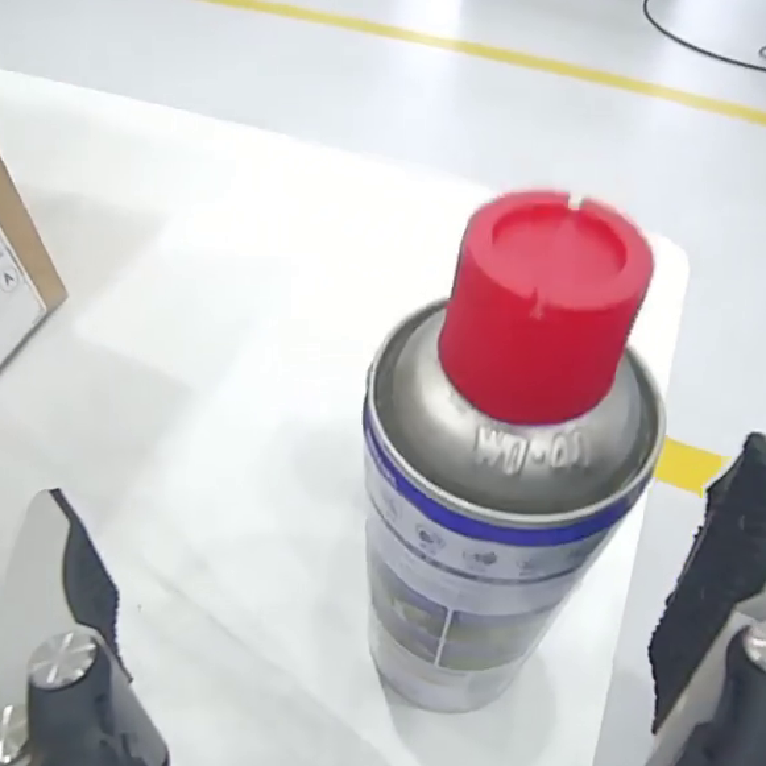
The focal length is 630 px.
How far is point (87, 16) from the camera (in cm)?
206.3
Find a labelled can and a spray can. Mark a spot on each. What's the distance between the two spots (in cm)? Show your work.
Labelled can: pixel (484, 518), depth ≈ 12.0 cm
Spray can: pixel (514, 417), depth ≈ 11.6 cm
Offset in the image plane ≈ 2.0 cm
Depth offset = 12.0 − 11.6 = 0.4 cm
Total distance = √(offset in the image plane² + depth offset²) = √(2.0² + 0.4²) = 2.0 cm
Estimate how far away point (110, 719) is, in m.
0.075
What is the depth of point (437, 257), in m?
0.399
